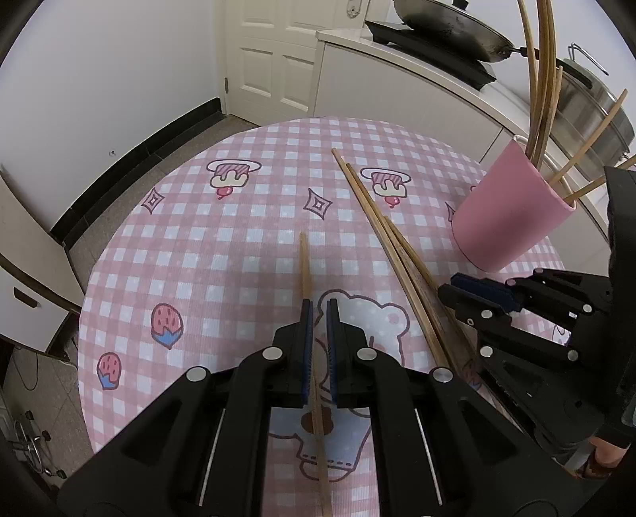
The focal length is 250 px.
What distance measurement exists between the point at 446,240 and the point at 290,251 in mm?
141

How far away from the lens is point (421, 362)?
0.149m

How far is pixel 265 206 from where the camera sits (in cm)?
19.8

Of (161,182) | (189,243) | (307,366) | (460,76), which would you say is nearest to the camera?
(307,366)

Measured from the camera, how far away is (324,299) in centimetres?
16.5

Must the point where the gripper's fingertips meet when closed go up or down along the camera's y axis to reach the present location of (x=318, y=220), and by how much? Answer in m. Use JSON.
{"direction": "up", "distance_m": 0.055}

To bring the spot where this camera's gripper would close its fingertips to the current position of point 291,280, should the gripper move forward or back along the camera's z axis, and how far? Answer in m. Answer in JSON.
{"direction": "forward", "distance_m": 0.039}

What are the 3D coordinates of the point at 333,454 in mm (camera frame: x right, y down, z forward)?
(8, 130, 112)

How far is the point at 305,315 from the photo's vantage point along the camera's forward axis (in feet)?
0.346

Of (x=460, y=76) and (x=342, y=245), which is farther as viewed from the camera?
(x=460, y=76)

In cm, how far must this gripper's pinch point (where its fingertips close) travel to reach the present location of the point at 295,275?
4.7

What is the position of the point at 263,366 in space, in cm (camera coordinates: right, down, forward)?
(-1.9, 4.0, 7.3)

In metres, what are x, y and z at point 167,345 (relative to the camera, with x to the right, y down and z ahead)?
(-0.102, 0.066, 0.131)

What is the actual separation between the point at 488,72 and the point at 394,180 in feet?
1.270

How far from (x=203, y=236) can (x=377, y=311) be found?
14.1cm

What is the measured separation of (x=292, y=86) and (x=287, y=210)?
44.54 inches

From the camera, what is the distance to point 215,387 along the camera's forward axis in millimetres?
66

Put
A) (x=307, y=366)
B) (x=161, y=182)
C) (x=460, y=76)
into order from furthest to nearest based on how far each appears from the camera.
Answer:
(x=460, y=76) > (x=161, y=182) > (x=307, y=366)

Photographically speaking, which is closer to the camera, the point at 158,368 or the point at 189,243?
the point at 158,368

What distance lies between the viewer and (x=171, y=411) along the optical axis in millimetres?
50

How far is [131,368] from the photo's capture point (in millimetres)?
116

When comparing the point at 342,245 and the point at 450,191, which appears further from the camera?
the point at 450,191

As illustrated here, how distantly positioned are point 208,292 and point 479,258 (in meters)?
0.226

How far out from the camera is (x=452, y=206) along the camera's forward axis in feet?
0.759

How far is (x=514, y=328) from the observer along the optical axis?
3.81 inches

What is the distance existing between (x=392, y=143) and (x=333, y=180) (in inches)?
4.15

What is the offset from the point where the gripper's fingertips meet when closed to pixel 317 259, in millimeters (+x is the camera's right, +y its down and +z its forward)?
(-2, -25, 50)
